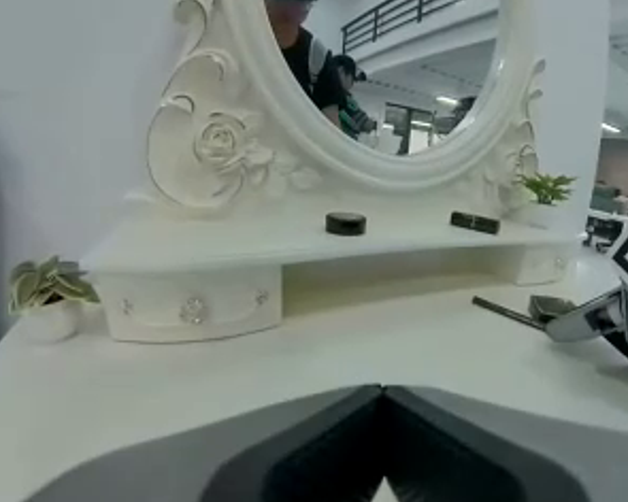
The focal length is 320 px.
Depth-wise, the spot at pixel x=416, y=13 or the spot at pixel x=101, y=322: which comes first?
The spot at pixel x=101, y=322.

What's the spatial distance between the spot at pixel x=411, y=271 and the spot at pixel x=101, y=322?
42.9 cm.

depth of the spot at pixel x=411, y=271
50.8 cm.

